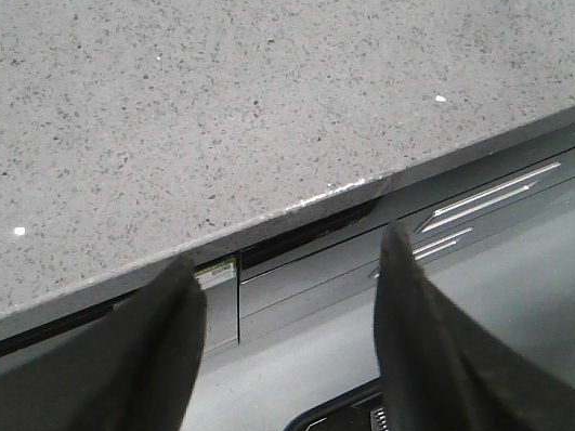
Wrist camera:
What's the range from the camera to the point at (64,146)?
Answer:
About 269 mm.
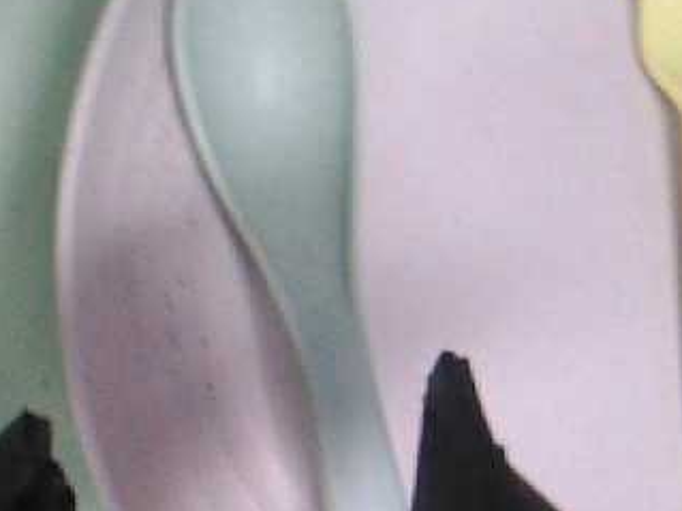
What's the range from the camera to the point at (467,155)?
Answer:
About 235 mm.
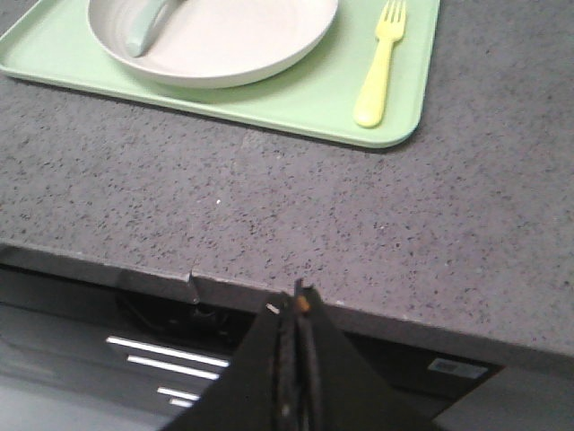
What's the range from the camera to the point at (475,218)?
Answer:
About 302 mm.
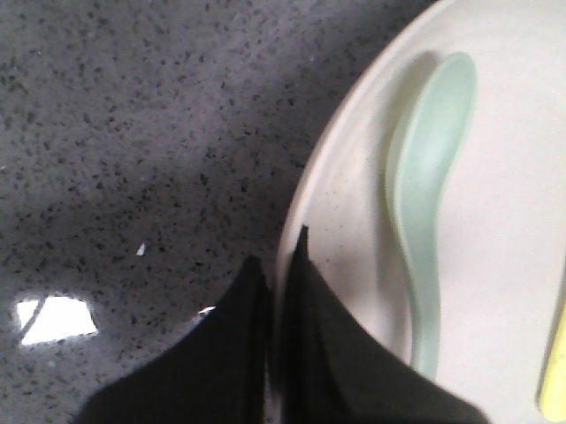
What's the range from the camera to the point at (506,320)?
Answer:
About 193 mm.
